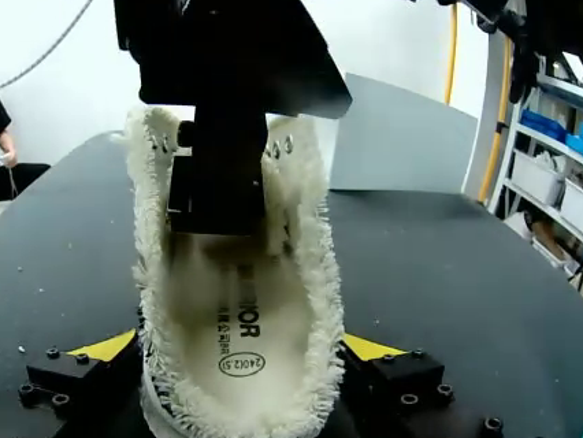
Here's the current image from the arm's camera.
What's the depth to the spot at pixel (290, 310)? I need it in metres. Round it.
about 0.12 m
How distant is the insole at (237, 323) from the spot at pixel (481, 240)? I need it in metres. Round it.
about 0.32 m
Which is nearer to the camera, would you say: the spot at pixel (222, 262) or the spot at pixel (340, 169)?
the spot at pixel (222, 262)
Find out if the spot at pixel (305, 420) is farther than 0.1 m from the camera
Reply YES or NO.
NO
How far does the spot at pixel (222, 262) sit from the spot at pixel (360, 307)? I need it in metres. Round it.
about 0.09 m
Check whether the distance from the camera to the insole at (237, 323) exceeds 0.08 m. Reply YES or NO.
YES
